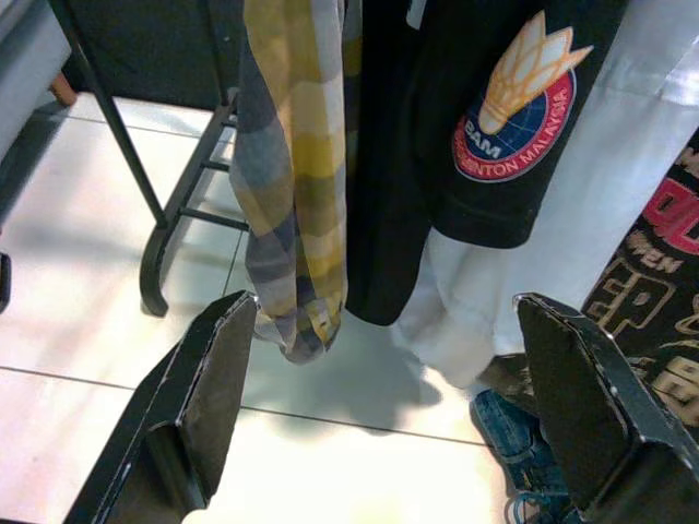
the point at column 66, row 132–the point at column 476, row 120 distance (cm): 101.4
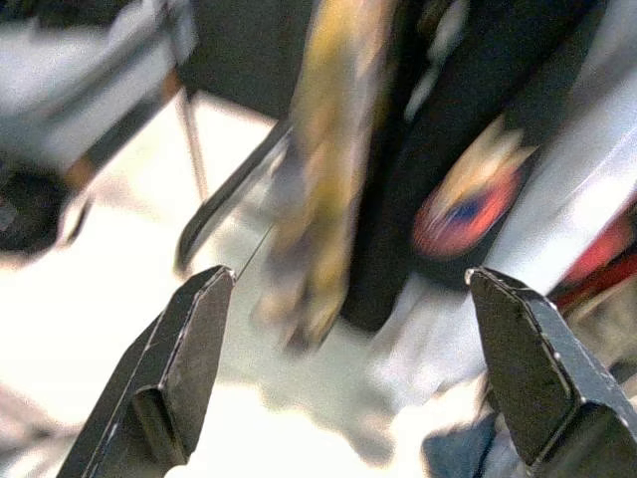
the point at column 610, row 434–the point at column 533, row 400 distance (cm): 1.4
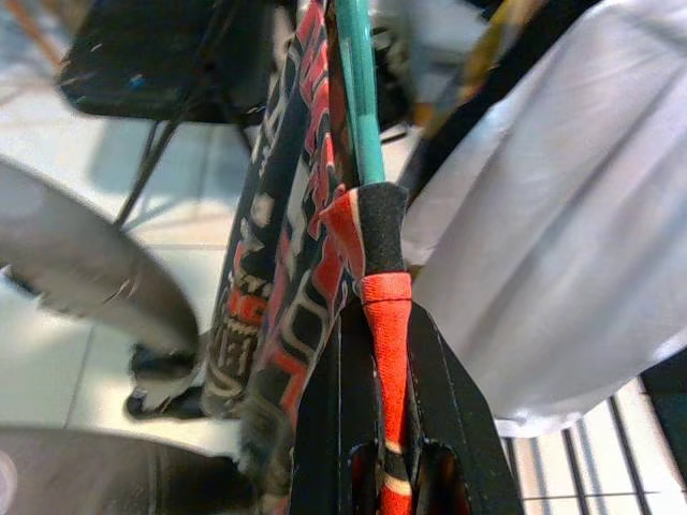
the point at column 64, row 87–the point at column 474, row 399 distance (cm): 100.6
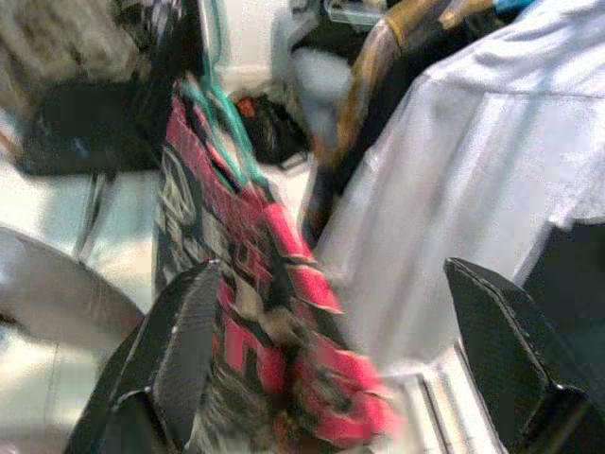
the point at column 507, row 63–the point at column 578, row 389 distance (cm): 42.0
